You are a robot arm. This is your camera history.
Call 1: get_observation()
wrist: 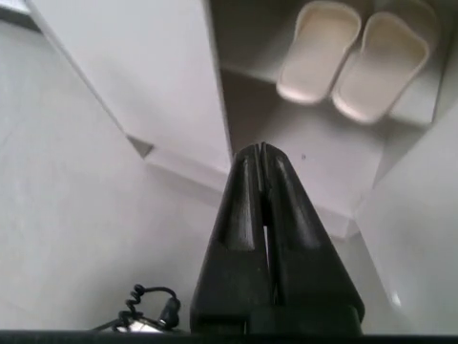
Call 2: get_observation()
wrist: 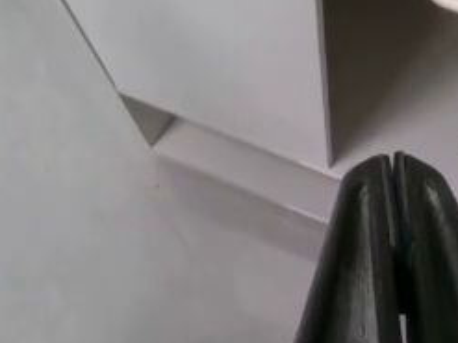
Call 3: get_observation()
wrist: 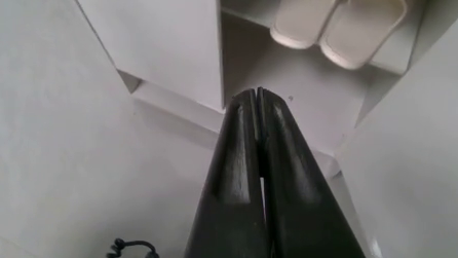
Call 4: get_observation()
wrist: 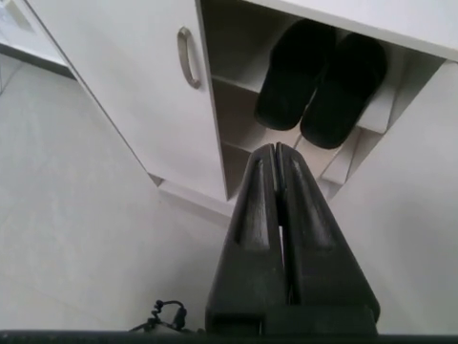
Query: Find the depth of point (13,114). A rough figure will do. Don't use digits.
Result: one hundred twenty-seven centimetres
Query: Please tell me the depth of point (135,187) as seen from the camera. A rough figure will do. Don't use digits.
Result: one hundred ten centimetres
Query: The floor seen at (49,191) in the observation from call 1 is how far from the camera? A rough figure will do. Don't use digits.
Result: eighty-five centimetres
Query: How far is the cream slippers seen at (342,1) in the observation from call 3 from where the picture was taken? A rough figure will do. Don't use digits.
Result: fifty centimetres
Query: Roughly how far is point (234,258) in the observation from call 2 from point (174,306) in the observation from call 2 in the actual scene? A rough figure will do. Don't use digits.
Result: nine centimetres
